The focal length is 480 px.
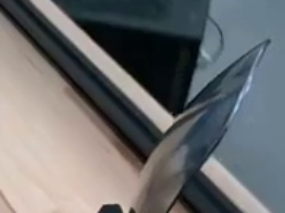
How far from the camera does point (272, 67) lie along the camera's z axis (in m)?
1.600

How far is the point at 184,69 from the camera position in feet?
2.818

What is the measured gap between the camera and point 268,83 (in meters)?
1.551

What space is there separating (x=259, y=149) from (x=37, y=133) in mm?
1110

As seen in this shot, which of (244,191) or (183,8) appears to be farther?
(183,8)

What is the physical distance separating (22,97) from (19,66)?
0.116ft

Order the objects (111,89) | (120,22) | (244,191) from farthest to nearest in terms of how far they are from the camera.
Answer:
(120,22) → (111,89) → (244,191)

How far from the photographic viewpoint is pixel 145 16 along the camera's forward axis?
0.814 meters

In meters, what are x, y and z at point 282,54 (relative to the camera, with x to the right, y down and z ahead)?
(0.453, -0.165, 1.642)

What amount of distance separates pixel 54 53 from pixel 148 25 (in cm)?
42.1

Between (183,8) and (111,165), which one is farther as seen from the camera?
(183,8)

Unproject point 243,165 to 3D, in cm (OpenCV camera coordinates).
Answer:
(27.4, 16.7, 134.4)

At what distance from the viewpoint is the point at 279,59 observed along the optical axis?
162.7cm

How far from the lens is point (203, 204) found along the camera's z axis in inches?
12.68

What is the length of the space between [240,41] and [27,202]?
1.437m

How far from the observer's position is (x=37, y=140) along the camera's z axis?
13.87 inches

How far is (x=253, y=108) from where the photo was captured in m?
1.480

